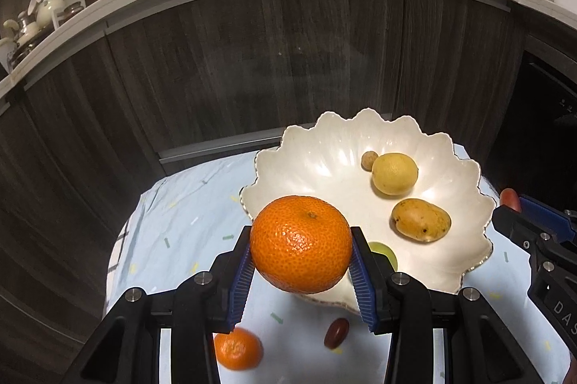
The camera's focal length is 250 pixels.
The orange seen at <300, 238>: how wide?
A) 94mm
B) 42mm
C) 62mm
B) 42mm
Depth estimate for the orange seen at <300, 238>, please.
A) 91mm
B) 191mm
A) 91mm
